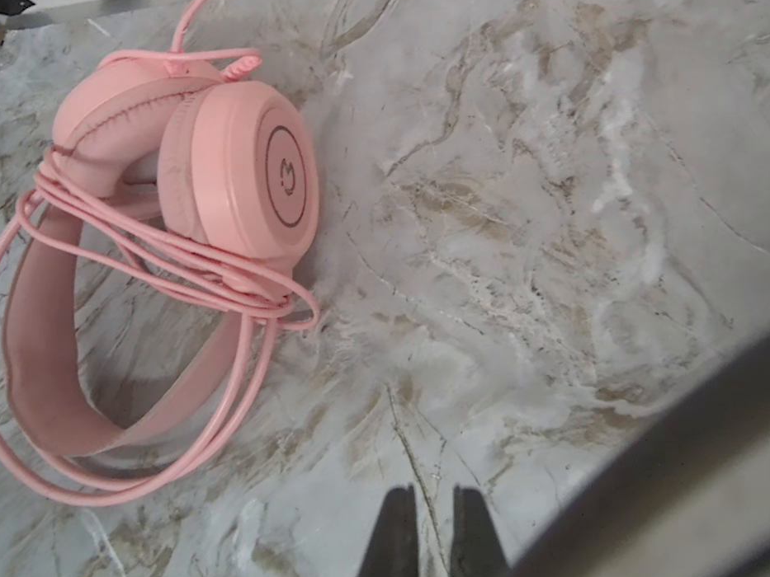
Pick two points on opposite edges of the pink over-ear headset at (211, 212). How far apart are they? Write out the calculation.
Physical size: about 14.0 cm
Edge pixels: (53, 137), (301, 255)
Size in pixels = sqrt((301 - 53)^2 + (255 - 137)^2) = 275 px
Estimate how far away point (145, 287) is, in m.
0.35
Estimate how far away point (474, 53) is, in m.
0.37
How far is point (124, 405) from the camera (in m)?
0.32
